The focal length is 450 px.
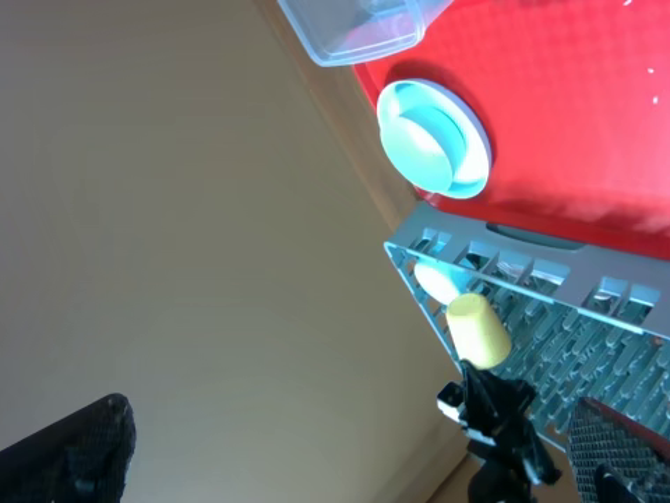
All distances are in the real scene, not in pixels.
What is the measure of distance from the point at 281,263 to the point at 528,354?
0.44 m

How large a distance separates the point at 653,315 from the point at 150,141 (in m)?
0.67

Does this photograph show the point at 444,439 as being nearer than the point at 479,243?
No

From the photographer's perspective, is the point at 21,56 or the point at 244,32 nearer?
the point at 21,56

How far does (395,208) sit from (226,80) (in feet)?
1.23

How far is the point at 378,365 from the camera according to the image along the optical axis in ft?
3.32

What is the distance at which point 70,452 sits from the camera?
0.247 feet

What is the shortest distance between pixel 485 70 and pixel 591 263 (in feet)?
0.80

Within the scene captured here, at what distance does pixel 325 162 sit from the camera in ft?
2.73

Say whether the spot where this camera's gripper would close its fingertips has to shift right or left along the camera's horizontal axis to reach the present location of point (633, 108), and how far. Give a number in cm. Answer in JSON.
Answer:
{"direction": "right", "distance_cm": 25.4}

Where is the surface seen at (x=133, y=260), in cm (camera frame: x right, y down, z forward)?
(-30.6, 1.4, 69.7)

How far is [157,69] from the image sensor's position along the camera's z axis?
656 millimetres

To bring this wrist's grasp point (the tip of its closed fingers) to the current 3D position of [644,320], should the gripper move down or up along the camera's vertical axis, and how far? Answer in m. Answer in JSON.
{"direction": "down", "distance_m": 0.032}

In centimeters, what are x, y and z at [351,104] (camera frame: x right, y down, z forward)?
(2.6, -23.3, 71.4)

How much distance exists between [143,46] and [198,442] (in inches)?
25.82

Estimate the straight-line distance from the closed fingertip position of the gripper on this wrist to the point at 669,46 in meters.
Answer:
0.39

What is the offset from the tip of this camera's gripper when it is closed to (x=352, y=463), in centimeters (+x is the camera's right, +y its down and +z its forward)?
(3.8, 44.8, 93.6)

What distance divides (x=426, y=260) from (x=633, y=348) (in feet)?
0.97

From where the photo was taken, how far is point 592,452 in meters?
0.08

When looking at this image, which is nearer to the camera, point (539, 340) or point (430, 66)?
point (430, 66)

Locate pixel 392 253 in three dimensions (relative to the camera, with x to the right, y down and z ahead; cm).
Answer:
(9.8, 0.3, 76.2)

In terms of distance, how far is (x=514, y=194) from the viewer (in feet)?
1.89

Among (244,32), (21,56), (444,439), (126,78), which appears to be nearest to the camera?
(21,56)

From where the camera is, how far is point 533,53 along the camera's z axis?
0.41 m

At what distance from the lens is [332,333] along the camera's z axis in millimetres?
926

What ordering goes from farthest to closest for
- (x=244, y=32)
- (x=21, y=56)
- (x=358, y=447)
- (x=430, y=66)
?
(x=358, y=447), (x=244, y=32), (x=21, y=56), (x=430, y=66)

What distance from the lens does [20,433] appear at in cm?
67.1
